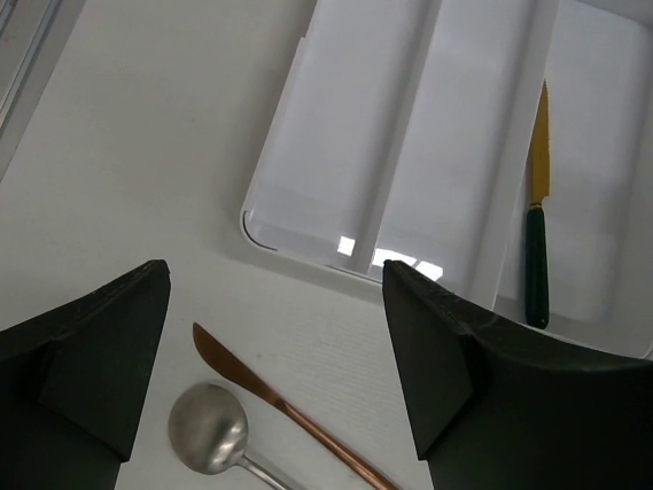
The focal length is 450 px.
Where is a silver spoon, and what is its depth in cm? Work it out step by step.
Pixel: (208, 434)
Edges: (191, 468), (247, 434)
Size in the image = √((247 - 191)² + (468 - 434)²) = 66 px
Actual size ≈ 3.8 cm
Distance = focal length · actual size / size in the image = 450 · 3.8 / 66 = 25.9 cm
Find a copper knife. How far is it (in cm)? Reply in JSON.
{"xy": [265, 393], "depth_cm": 28.7}
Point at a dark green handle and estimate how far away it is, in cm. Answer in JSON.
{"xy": [538, 240], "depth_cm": 30.6}
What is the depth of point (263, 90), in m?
0.317
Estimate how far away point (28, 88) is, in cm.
31.0
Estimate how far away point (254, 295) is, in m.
0.296
